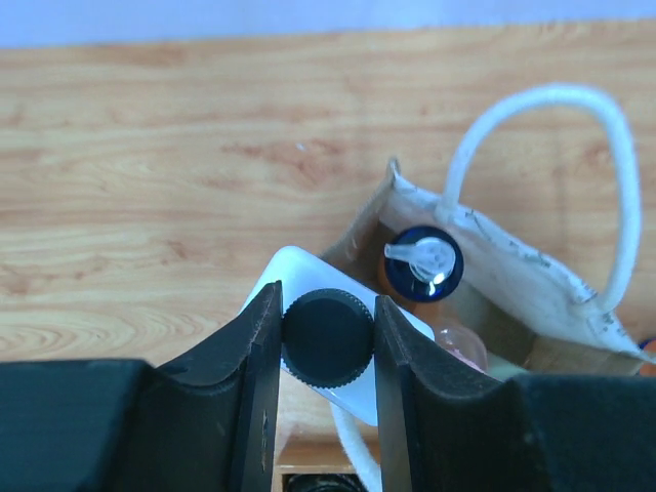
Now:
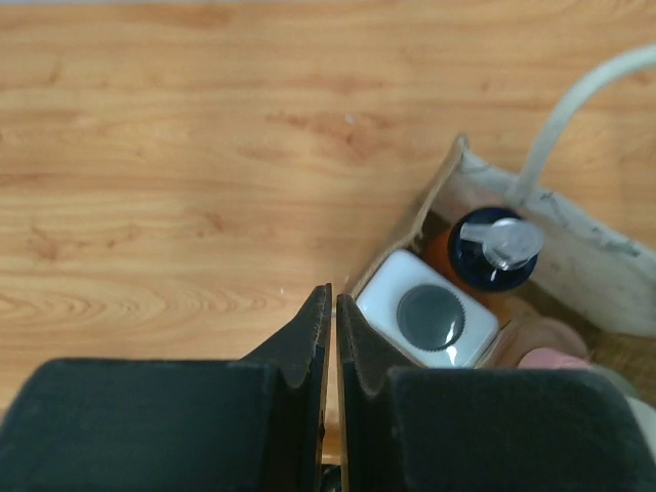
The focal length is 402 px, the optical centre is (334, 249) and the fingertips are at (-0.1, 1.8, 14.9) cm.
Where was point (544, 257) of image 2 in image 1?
[482, 268]
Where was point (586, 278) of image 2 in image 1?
[517, 287]
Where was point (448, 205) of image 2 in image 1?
[394, 221]
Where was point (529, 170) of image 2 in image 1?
[450, 191]
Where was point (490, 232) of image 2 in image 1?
[413, 250]
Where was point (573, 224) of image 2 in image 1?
[495, 239]
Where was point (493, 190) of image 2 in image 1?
[425, 208]
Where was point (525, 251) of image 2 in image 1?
[441, 267]
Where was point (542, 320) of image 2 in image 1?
[459, 328]
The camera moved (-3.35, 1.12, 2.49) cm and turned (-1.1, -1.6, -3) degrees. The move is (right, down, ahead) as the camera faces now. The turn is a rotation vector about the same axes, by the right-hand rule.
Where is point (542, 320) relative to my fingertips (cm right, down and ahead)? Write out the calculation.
In image 1: (459, 328)
Lens distortion: small
Without the rotation = (459, 328) rotated by (1.1, 1.6, 3) degrees = (467, 327)
Parallax in x = 467 − 542 = -75 px
Pixels from centre = 467 − 334 = 133 px
Depth = (focal length × move right − pixels from centre × move ahead) / parallax = (402 × (-3.35) − 133 × 2.49) / (-75) = (-1346.7 − 331.17) / (-75) = -1677.87 / (-75) = 22.4 cm
Right of the camera = (x − centre x) × depth / focal length = (542 − 334) × 22.4 / 402 = 11.6 cm
Down from the camera = (y − centre y) × depth / focal length = (320 − 249) × 22.4 / 402 = 4.0 cm
From the fingertips = (right, down, depth) − fingertips = (11.6, 4.0, 22.4) − (-0.1, 1.8, 14.9) = (11.7, 2.2, 7.5) cm
If I closed now, would that point be between the fingertips? no
